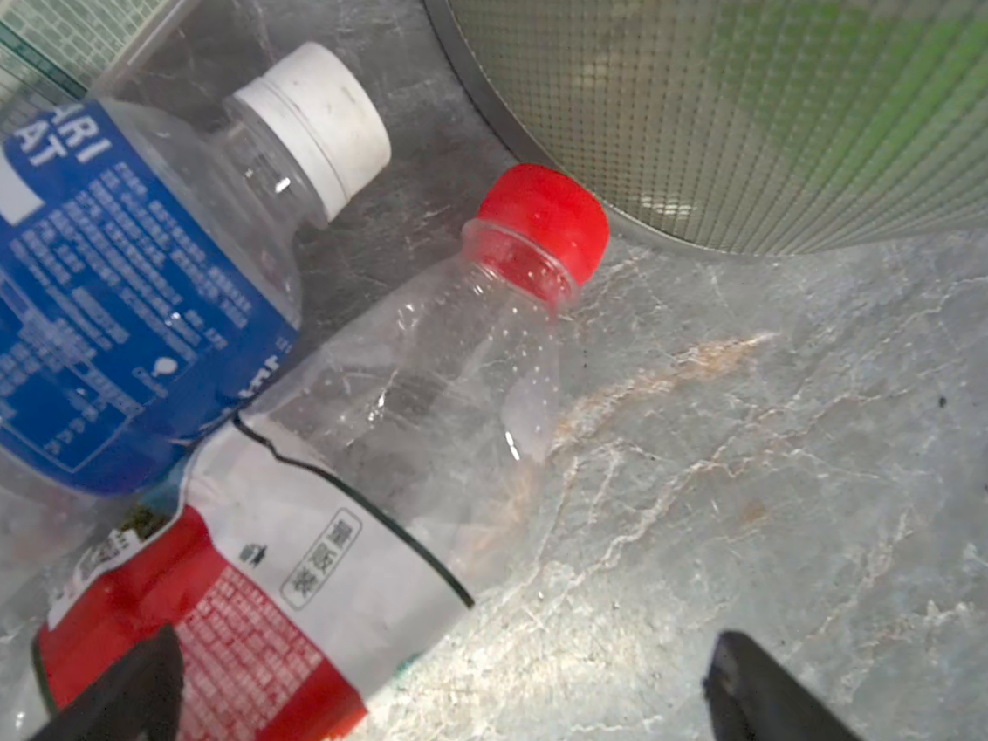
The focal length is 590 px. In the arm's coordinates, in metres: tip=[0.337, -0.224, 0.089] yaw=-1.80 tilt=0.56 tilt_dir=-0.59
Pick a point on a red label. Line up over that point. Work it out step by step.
Red label: at (353, 514)
Spot straight below the gripper: (409, 642)
Gap right in the image ≈ -0.010 m
Gap up in the image ≈ 0.020 m
Image right, in the arm's axes = (cos(yaw), sin(yaw)) = (cos(-1.80), sin(-1.80)) = (-0.227, -0.974)
Image up, in the arm's axes = (-sin(yaw), cos(yaw)) = (0.974, -0.227)
Move = gap right · image right + gap up · image up = -0.010 · (-0.227, -0.974) + 0.020 · (0.974, -0.227) = (0.022, 0.005) m
Target = tip + move = (0.337, -0.224) + (0.022, 0.005) = (0.359, -0.219) m
Distance to move = √(0.022² + 0.005²) = 0.023 m
Already lined up (within 0.02 m)? 0.023 ≥ 0.02, so no
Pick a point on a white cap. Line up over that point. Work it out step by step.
White cap: at (319, 128)
Spot straight below the gripper: (409, 642)
Gap right in the image ≈ -0.016 m
Gap up in the image ≈ 0.092 m
Image right, in the arm's axes = (cos(yaw), sin(yaw)) = (cos(-1.80), sin(-1.80)) = (-0.227, -0.974)
Image up, in the arm's axes = (-sin(yaw), cos(yaw)) = (0.974, -0.227)
Move = gap right · image right + gap up · image up = -0.016 · (-0.227, -0.974) + 0.092 · (0.974, -0.227) = (0.093, -0.005) m
Target = tip + move = (0.337, -0.224) + (0.093, -0.005) = (0.430, -0.229) m
Distance to move = √(0.093² + (-0.005)²) = 0.093 m
Already lined up (within 0.02 m)? 0.093 ≥ 0.02, so no
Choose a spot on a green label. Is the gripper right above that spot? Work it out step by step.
Green label: at (80, 11)
Spot straight below the gripper: (409, 642)
Gap right in the image ≈ -0.062 m
Gap up in the image ≈ 0.110 m
Image right, in the arm's axes = (cos(yaw), sin(yaw)) = (cos(-1.80), sin(-1.80)) = (-0.227, -0.974)
Image up, in the arm's axes = (-sin(yaw), cos(yaw)) = (0.974, -0.227)
Move = gap right · image right + gap up · image up = -0.062 · (-0.227, -0.974) + 0.110 · (0.974, -0.227) = (0.121, 0.035) m
Target = tip + move = (0.337, -0.224) + (0.121, 0.035) = (0.458, -0.189) m
Distance to move = √(0.121² + 0.035²) = 0.126 m
Lined up (within 0.02 m)? 0.126 ≥ 0.02, so no
